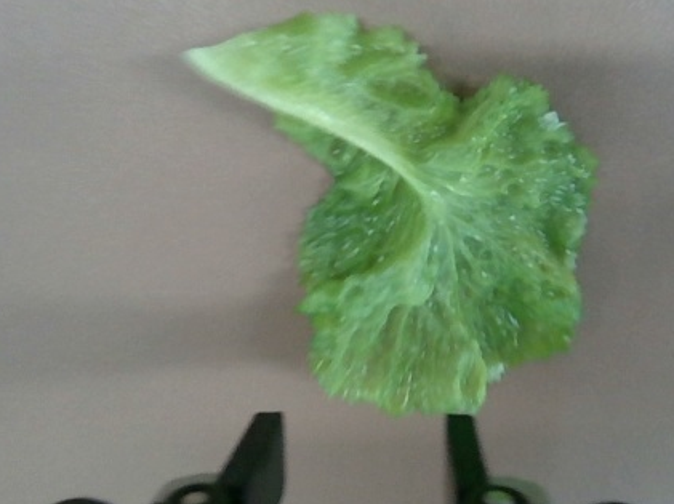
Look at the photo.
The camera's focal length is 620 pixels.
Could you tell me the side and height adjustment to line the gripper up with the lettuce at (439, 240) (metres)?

right 0.024 meters, then up 0.055 meters

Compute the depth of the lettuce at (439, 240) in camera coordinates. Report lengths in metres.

0.221 meters

